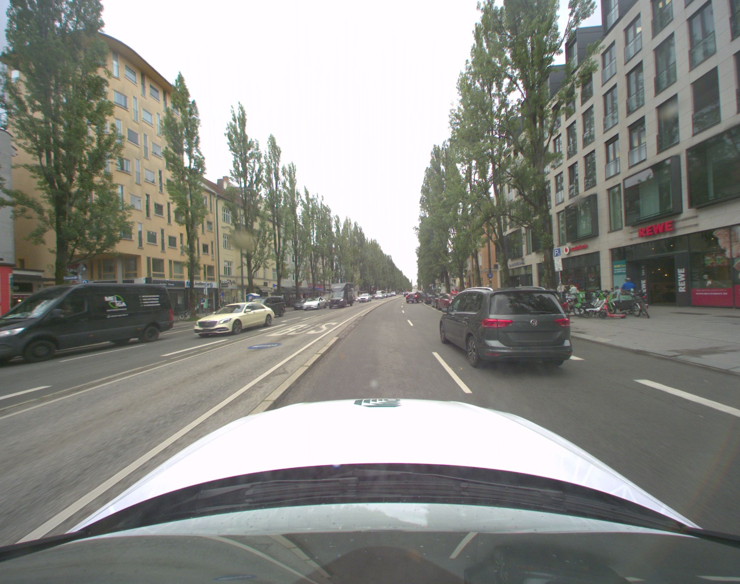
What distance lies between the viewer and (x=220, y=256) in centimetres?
3862

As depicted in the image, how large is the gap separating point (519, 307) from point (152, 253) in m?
34.4

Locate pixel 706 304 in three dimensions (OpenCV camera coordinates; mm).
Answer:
(17458, 629, 14384)

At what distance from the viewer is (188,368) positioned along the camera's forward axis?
6247 mm

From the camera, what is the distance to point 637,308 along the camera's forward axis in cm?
1240

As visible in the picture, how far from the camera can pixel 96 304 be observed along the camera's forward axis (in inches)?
433

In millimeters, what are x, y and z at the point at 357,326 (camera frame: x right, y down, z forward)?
(-591, 1614, 13306)

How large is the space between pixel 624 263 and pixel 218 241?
42754 mm

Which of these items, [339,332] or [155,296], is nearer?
[339,332]

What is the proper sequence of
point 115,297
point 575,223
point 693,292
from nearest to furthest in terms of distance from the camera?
point 115,297 → point 693,292 → point 575,223

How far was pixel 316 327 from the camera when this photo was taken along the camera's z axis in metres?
13.5

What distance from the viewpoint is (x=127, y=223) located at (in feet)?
55.4

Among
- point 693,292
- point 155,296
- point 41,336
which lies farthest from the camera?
point 693,292

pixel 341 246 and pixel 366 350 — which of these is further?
pixel 341 246

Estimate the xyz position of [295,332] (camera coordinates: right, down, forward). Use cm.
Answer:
(-313, 168, 1195)

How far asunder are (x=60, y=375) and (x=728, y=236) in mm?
25948

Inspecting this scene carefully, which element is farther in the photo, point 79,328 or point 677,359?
point 79,328

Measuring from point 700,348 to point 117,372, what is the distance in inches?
534

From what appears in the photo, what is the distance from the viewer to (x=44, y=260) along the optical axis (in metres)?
26.4

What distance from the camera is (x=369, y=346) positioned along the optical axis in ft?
26.9

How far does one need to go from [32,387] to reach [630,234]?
2781 centimetres

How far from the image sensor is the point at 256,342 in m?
9.52

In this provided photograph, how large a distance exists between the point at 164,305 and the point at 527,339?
15.3 meters
